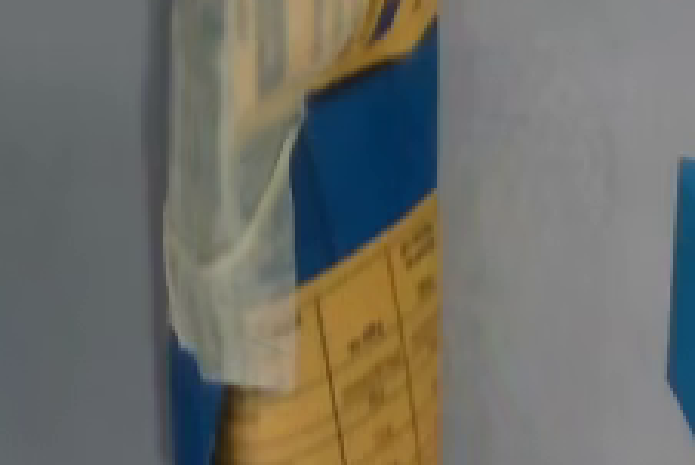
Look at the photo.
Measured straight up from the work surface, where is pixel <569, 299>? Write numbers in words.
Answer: Zero inches
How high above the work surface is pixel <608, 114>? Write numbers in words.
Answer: Zero inches
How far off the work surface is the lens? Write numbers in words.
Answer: Nine inches
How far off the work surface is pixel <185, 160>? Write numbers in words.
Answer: One inch
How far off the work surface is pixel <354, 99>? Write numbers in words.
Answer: One inch
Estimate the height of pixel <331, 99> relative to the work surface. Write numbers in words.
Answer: One inch
